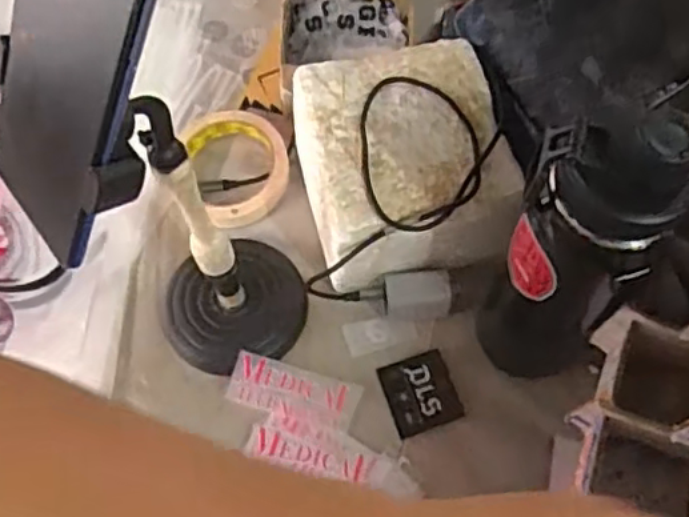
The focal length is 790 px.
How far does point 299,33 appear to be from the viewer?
69.9cm

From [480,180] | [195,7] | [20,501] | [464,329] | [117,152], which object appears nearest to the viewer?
[20,501]

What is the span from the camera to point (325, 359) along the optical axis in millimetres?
599

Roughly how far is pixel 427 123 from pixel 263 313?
18.7 centimetres

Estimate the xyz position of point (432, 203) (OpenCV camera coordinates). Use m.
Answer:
(0.059, -0.037, 0.521)

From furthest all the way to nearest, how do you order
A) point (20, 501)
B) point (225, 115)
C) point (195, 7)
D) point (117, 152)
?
1. point (195, 7)
2. point (225, 115)
3. point (117, 152)
4. point (20, 501)

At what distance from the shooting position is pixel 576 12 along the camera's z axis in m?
0.532

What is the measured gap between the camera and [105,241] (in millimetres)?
643

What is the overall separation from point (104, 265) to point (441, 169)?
0.286m

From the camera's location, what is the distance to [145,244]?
0.644 metres

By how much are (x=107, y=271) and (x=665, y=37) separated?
0.449 metres

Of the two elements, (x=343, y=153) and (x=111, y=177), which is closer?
(x=111, y=177)

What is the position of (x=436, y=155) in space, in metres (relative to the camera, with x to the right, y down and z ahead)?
(0.063, -0.071, 0.537)

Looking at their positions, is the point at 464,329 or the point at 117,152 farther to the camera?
the point at 464,329

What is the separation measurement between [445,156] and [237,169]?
206 mm

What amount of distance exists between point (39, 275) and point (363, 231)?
0.268m

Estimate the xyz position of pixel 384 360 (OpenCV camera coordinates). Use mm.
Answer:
(31, 77, 599)

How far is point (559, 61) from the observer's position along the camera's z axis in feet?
1.792

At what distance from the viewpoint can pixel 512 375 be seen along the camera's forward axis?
586mm

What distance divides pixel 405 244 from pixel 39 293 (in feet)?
0.938

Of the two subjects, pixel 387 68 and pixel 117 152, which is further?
pixel 387 68

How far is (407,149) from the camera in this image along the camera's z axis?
1.769ft

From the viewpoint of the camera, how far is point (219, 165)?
67.2 centimetres
